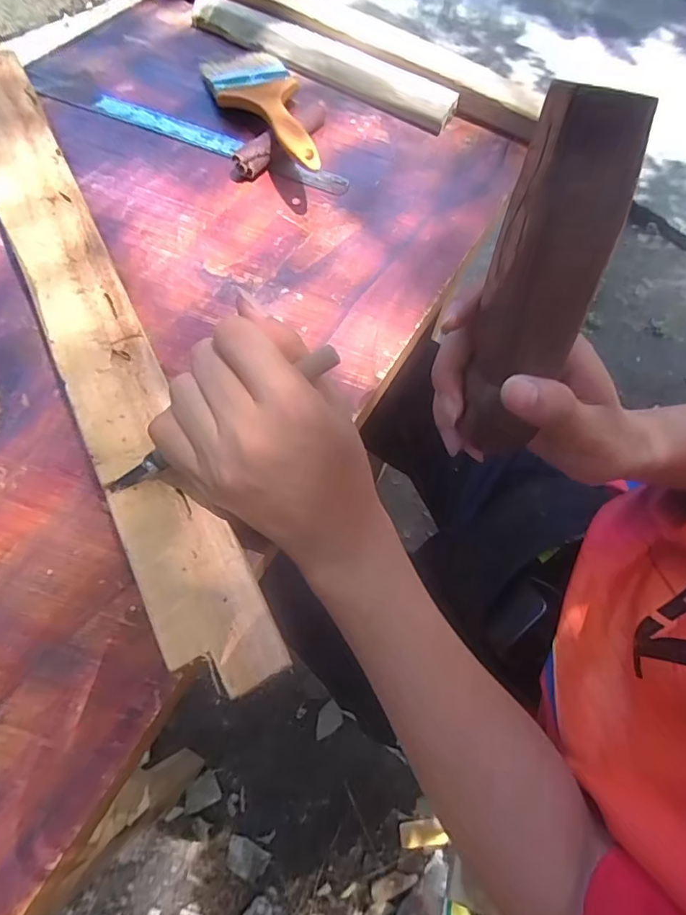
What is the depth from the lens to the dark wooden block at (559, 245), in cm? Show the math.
Opposite edges: (608, 88), (486, 454)
True size across the view ~ 16.2 cm
Apparent size = sqrt((608 - 486)**2 + (454 - 88)**2) = 386 px
Focal length ~ 510 px
Depth = focal length * true size / apparent size = 510 * 16.2 / 386 = 21.4 cm
